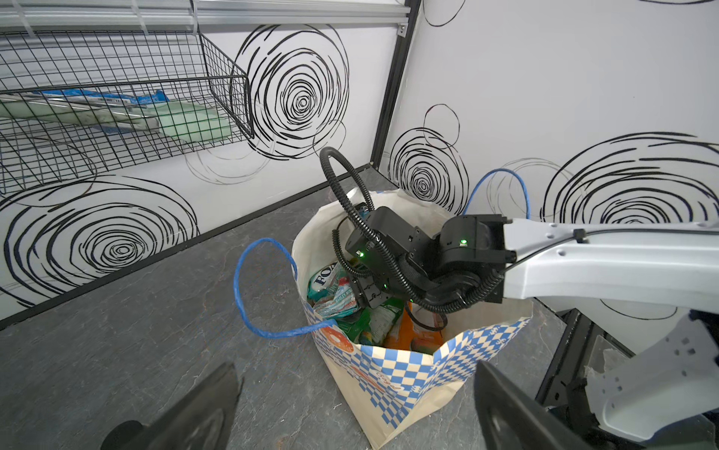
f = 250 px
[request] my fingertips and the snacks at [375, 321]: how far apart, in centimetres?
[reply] 34
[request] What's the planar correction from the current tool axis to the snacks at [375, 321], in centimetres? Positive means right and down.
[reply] [4, 23]
